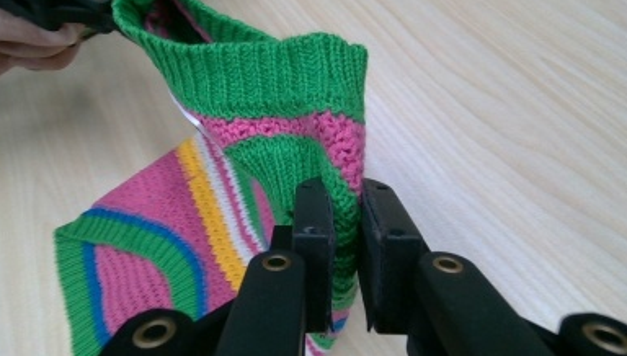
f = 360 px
depth at the spot at x=338, y=129:
10.1 cm
depth at the spot at x=219, y=72:
11.7 cm
depth at the spot at x=471, y=219:
21.1 cm
depth at the spot at x=368, y=28:
28.5 cm
depth at the spot at x=118, y=87:
29.1 cm
